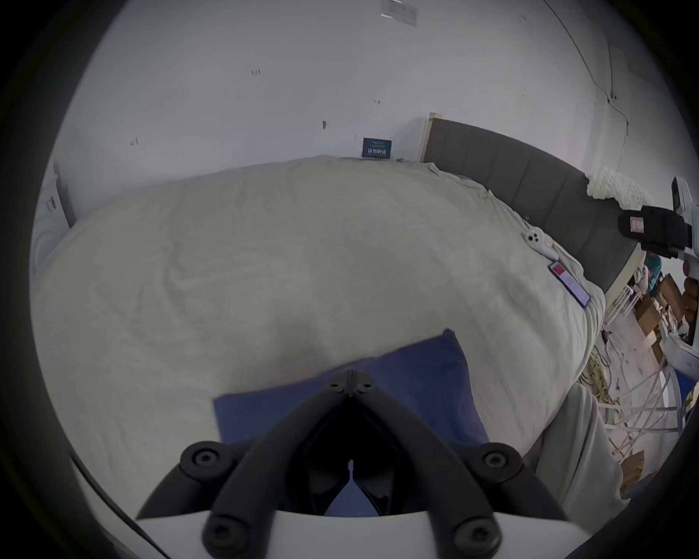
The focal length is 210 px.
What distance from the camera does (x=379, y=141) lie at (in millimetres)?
1016

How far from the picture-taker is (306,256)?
340 millimetres

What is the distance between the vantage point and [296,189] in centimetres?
54.8

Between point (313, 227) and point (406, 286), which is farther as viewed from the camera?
point (313, 227)

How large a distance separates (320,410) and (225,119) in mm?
1137

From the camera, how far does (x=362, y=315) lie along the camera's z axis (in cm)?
27.1

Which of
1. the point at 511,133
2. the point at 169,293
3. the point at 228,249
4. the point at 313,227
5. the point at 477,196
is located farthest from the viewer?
the point at 511,133

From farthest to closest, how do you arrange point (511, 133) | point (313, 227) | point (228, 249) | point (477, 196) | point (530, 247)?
point (511, 133), point (477, 196), point (530, 247), point (313, 227), point (228, 249)

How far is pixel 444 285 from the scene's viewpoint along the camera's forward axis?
12.91 inches

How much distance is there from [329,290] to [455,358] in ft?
0.62

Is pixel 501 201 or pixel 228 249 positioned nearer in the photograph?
pixel 228 249

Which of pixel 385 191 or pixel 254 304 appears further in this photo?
pixel 385 191

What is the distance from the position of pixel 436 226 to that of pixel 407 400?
0.40 m

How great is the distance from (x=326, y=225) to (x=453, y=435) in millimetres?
401

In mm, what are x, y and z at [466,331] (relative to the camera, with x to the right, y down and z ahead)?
(167, 74, 265)

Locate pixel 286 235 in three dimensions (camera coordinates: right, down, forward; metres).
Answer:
(-0.117, -0.081, 0.377)

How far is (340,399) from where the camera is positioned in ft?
0.26

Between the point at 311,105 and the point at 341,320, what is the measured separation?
3.417ft

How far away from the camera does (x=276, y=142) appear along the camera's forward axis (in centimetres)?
84.7

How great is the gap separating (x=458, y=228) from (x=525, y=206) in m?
0.41

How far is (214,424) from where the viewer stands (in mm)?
146

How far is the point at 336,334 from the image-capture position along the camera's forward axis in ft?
0.80

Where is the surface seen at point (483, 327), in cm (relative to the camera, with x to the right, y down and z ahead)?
(20.2, 7.3, 27.3)
